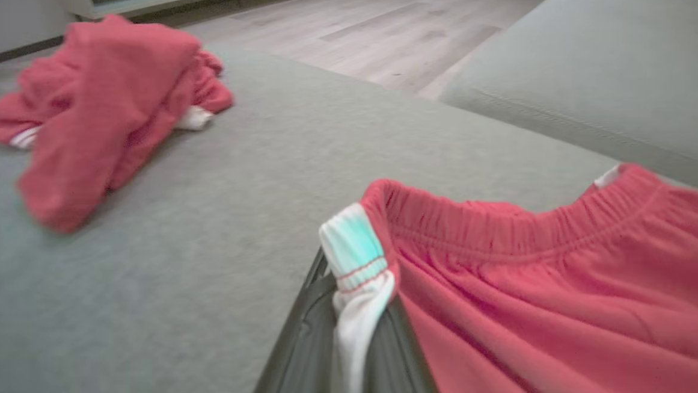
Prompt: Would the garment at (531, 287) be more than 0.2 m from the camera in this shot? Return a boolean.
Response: False

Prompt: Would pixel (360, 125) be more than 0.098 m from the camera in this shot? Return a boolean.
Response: True

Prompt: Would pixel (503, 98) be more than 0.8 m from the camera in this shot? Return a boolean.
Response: False

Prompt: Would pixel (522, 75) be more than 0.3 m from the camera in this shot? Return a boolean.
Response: True

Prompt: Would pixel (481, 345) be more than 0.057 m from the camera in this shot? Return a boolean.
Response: True

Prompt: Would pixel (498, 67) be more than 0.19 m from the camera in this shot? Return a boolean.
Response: True

